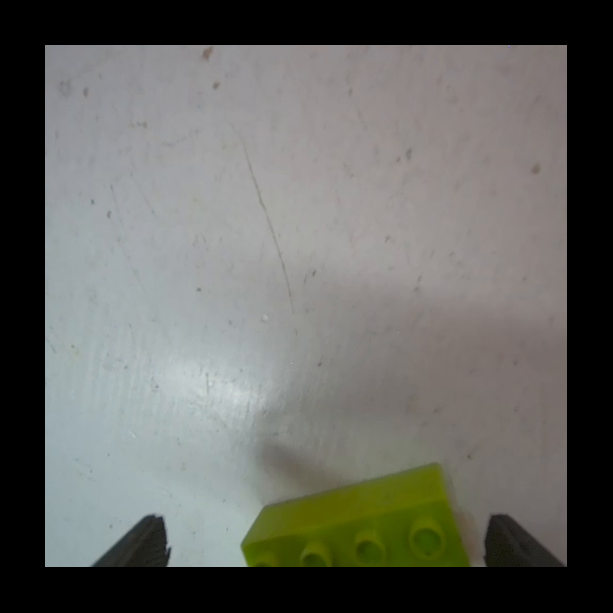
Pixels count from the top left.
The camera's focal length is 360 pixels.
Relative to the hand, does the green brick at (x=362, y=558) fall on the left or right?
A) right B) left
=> A
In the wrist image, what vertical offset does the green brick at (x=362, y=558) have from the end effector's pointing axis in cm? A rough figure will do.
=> down: 1 centimeter
